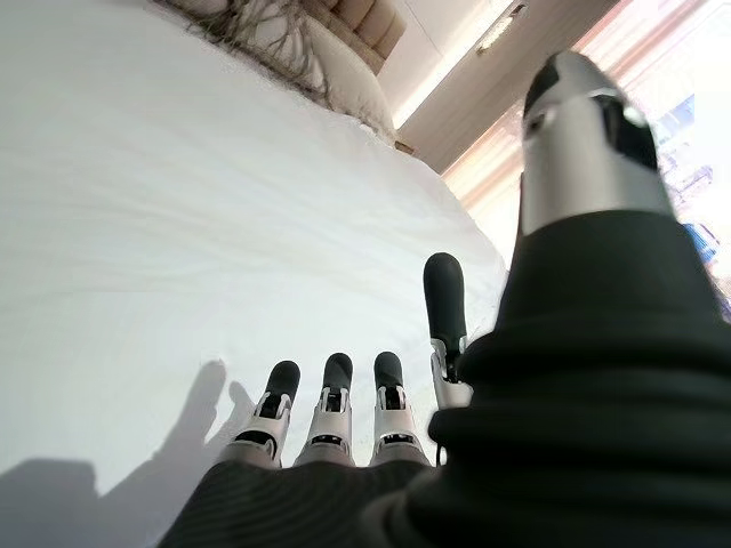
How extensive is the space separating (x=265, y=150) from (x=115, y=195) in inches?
8.49

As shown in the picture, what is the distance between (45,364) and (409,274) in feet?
1.324

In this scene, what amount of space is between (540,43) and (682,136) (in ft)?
3.374

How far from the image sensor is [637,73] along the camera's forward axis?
7.052 feet

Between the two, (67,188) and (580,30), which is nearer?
(67,188)

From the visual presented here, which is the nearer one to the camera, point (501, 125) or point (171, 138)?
point (171, 138)

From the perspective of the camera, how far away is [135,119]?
1.095ft

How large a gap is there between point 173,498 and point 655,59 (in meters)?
3.015

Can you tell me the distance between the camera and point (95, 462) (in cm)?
17.6

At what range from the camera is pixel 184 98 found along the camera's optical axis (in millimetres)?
409

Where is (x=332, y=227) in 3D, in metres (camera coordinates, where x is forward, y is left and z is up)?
(0.439, 0.035, 0.063)

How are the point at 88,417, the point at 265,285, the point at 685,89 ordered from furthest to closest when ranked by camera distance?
the point at 685,89
the point at 265,285
the point at 88,417

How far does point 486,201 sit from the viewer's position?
283.3 cm

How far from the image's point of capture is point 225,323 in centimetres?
26.1

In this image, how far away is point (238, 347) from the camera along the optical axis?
0.839 ft

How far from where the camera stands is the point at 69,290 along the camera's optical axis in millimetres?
213

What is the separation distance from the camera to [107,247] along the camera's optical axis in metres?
0.242

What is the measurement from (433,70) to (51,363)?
283.6cm

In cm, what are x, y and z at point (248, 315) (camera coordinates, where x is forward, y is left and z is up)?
(27.7, 8.9, -3.0)

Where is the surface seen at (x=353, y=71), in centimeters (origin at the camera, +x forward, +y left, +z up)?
(136.0, 2.9, 80.2)

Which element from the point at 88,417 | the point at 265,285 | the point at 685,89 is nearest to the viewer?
the point at 88,417

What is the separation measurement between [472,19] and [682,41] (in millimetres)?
1201

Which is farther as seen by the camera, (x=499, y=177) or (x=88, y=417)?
(x=499, y=177)
